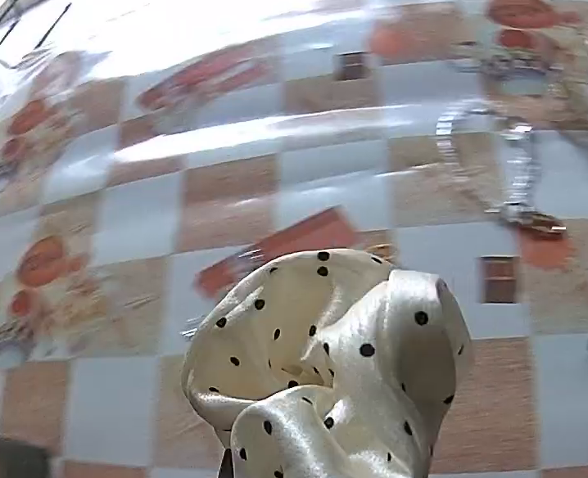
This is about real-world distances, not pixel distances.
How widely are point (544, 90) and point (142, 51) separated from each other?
322mm

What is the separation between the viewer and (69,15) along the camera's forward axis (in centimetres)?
175.5

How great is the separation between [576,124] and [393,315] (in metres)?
0.27

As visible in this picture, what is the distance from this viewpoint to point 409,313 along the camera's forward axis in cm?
7.6

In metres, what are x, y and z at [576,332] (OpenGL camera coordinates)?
(0.139, -0.040, -0.217)

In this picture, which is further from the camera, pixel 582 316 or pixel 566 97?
pixel 566 97

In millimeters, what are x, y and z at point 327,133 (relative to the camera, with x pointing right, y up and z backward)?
(21, 67, -314)

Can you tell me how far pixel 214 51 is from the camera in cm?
38.1

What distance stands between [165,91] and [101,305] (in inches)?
6.96

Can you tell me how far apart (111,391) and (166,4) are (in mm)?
357

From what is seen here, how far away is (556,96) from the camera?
0.28 m

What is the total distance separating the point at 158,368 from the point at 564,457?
0.22 m

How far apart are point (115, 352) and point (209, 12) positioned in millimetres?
296

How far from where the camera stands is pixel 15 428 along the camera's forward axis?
28.1 cm

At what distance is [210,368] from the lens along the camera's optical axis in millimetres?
107

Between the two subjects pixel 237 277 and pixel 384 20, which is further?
pixel 384 20

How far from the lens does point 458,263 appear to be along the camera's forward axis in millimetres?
251

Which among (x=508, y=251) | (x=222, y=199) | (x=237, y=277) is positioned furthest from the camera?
(x=222, y=199)

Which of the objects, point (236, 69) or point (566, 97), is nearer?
point (566, 97)

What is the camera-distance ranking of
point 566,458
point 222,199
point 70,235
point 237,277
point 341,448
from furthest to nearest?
1. point 70,235
2. point 222,199
3. point 237,277
4. point 566,458
5. point 341,448

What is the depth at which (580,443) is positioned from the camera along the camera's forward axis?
0.19 meters

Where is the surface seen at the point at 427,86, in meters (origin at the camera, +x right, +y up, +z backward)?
(0.085, 0.102, -0.310)

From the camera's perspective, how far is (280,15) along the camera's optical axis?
1.237 feet
